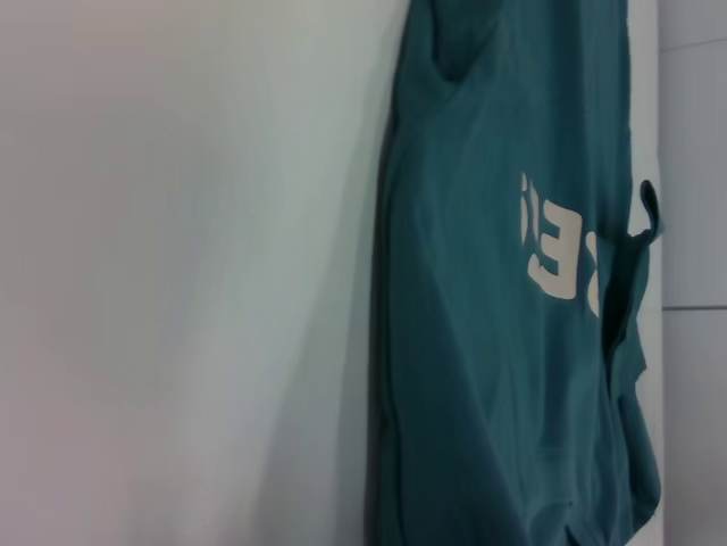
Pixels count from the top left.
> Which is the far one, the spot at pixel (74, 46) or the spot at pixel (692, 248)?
the spot at pixel (692, 248)
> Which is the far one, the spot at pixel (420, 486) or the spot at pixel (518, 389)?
the spot at pixel (518, 389)
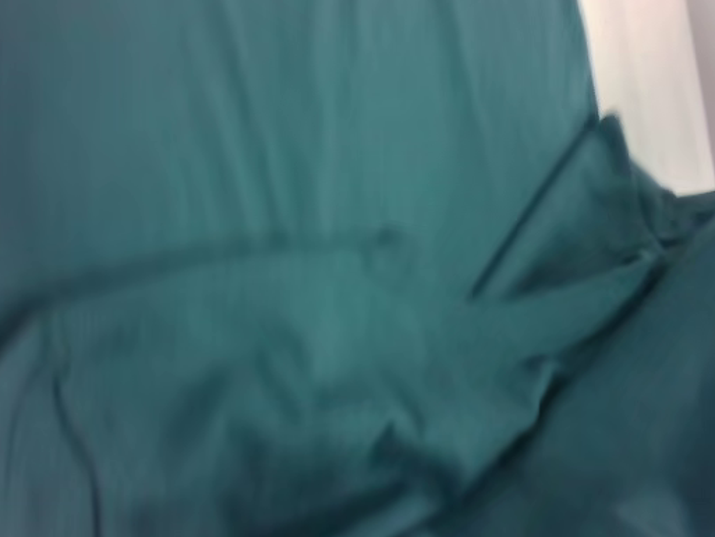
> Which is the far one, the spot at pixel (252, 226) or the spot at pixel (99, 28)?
the spot at pixel (252, 226)
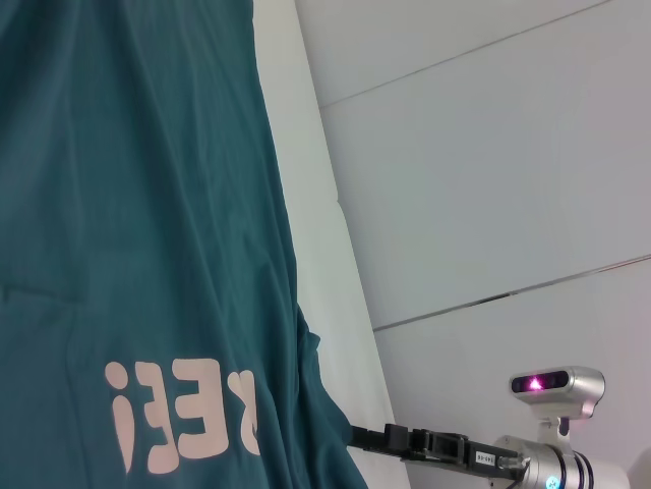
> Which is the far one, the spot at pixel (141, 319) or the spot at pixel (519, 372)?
the spot at pixel (519, 372)
